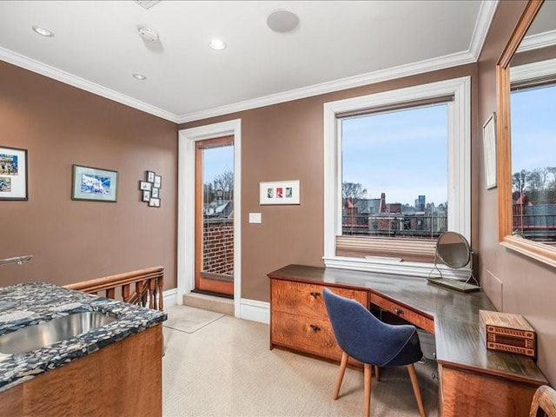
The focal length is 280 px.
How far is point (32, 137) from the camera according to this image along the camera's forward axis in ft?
8.27

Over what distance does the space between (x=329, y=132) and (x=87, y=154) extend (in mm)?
2537

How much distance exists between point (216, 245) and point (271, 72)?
236 cm

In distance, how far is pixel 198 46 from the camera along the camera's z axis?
2.26 meters

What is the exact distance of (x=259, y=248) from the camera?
3.32 m

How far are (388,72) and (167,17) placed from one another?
6.29 feet

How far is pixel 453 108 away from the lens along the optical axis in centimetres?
242

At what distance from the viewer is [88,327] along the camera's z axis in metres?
1.29

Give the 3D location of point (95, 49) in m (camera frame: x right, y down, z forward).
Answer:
(-1.50, -1.30, 2.30)

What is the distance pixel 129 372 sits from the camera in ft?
3.42

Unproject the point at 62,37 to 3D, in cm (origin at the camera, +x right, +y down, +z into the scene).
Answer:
(-165, -130, 215)

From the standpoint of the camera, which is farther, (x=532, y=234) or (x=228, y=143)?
(x=228, y=143)

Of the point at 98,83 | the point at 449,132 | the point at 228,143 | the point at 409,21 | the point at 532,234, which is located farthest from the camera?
the point at 228,143

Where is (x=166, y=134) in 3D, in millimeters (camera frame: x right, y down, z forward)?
(-1519, -1011, 3826)

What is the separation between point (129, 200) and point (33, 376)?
2.85m

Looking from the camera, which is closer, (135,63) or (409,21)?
(409,21)

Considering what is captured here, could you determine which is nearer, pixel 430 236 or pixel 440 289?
pixel 440 289

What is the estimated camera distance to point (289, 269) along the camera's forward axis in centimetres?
282

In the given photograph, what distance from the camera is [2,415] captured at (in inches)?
28.9

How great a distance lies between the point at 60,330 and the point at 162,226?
103 inches

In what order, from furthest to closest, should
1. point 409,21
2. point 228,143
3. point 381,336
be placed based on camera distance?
point 228,143
point 409,21
point 381,336

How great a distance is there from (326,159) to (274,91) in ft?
3.16

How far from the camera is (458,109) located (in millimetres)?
2377
